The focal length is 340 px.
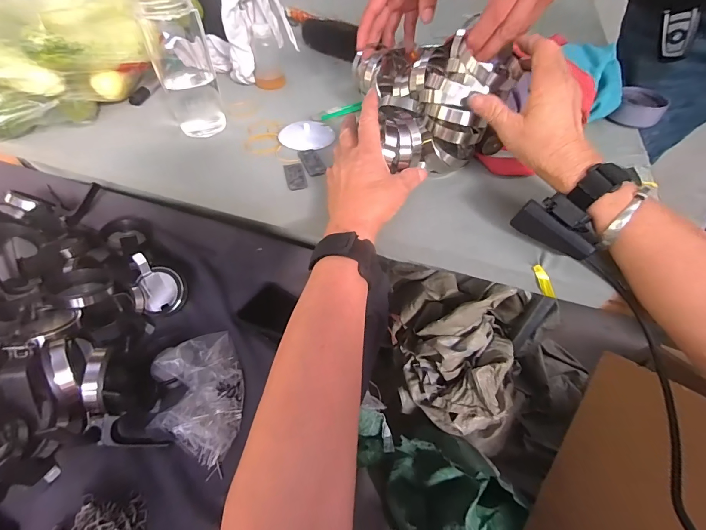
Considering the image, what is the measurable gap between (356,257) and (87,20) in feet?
1.788

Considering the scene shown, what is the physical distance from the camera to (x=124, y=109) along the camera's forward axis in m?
0.537

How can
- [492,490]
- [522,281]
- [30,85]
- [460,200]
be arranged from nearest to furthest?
[522,281] < [460,200] < [30,85] < [492,490]

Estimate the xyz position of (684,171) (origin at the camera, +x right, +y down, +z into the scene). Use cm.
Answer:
(124.9, -35.4, 128.2)

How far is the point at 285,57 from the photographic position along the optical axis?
672mm

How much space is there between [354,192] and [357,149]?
0.157 feet

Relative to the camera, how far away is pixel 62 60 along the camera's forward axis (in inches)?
17.27

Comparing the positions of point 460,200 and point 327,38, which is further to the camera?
point 327,38

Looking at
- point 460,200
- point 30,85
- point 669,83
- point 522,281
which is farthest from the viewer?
point 669,83

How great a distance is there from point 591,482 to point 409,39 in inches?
27.23

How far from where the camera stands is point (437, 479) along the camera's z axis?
660mm

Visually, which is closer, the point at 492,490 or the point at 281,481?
the point at 281,481

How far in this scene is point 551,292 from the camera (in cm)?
32.3

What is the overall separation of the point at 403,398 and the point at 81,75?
0.761 metres

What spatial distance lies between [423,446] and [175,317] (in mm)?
537

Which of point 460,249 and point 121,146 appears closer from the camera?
point 460,249

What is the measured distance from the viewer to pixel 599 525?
1.497ft

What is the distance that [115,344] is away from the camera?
413 millimetres

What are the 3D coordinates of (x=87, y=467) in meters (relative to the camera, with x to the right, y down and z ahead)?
(-0.298, 0.227, 0.381)

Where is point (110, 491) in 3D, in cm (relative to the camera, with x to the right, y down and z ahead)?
(-26.1, 24.4, 36.6)

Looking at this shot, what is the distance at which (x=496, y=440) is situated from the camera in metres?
0.638

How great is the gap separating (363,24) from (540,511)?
78.0 centimetres

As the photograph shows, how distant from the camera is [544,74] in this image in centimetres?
30.0
